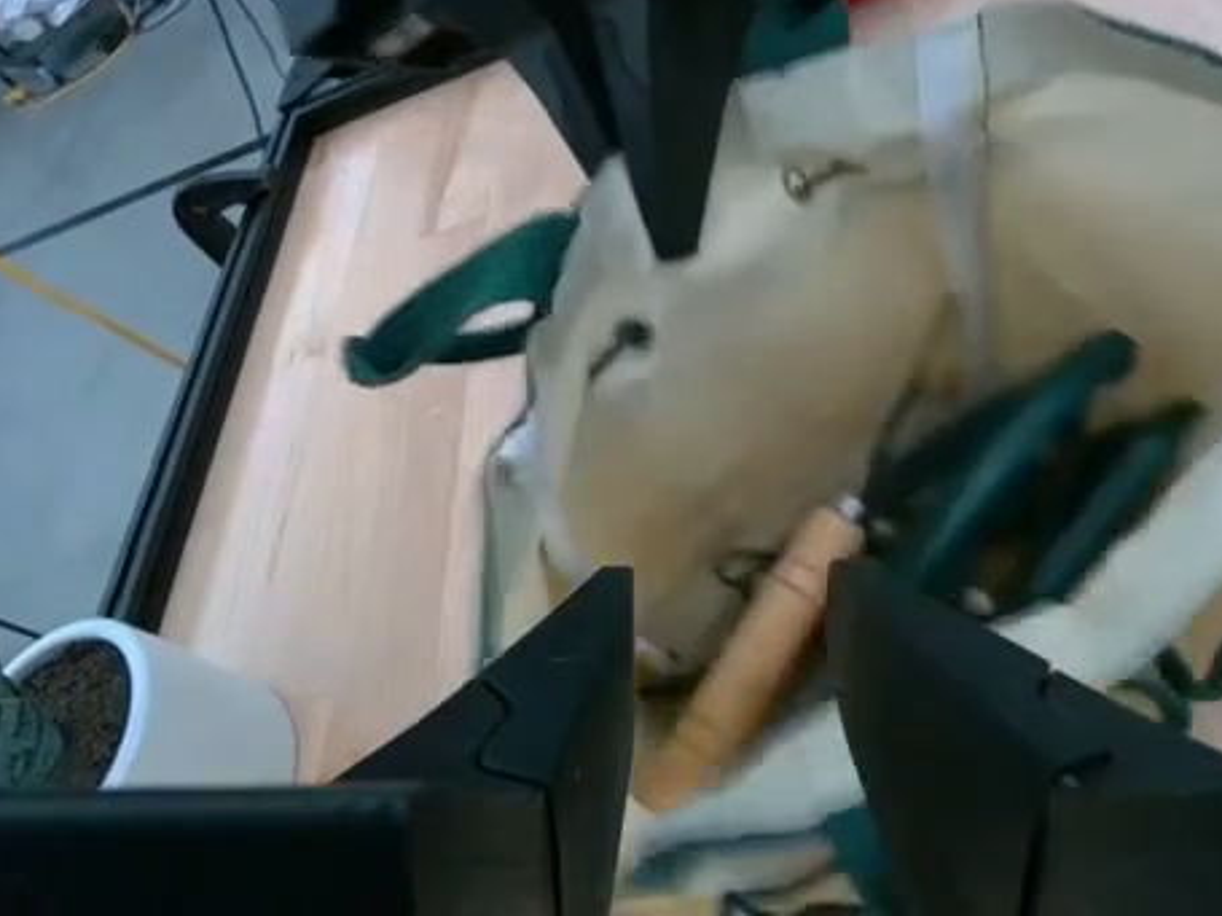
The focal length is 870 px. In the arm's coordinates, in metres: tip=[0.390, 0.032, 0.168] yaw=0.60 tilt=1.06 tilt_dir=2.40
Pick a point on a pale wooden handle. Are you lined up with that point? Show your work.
Pale wooden handle: at (790, 594)
Where the gripper would land, going straight down: (918, 876)
Error right in the image ≈ -0.013 m
Error up in the image ≈ 0.056 m
Image right, in the arm's axes = (cos(yaw), sin(yaw)) = (cos(0.60), sin(0.60)) = (0.825, 0.565)
Image up, in the arm's axes = (-sin(yaw), cos(yaw)) = (-0.565, 0.825)
Move = error right × image right + error up × image up = -0.013 × (0.825, 0.565) + 0.056 × (-0.565, 0.825) = (-0.042, 0.039) m
Goal = tip + move = (0.390, 0.032) + (-0.042, 0.039) = (0.348, 0.071) m
Length of the move = √((-0.042)² + 0.039²) = 0.057 m
Lined up (within 0.02 m)? 0.057 ≥ 0.02, so no
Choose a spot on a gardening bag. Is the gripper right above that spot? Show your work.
Gardening bag: at (984, 135)
Where the gripper would land, going straight down: (918, 876)
Error right in the image ≈ 0.058 m
Error up in the image ≈ 0.126 m
Image right, in the arm's axes = (cos(yaw), sin(yaw)) = (cos(0.60), sin(0.60)) = (0.825, 0.565)
Image up, in the arm's axes = (-sin(yaw), cos(yaw)) = (-0.565, 0.825)
Move = error right × image right + error up × image up = 0.058 × (0.825, 0.565) + 0.126 × (-0.565, 0.825) = (-0.023, 0.137) m
Goal = tip + move = (0.390, 0.032) + (-0.023, 0.137) = (0.367, 0.169) m
Length of the move = √((-0.023)² + 0.137²) = 0.139 m
Lined up (within 0.02 m)? 0.139 ≥ 0.02, so no
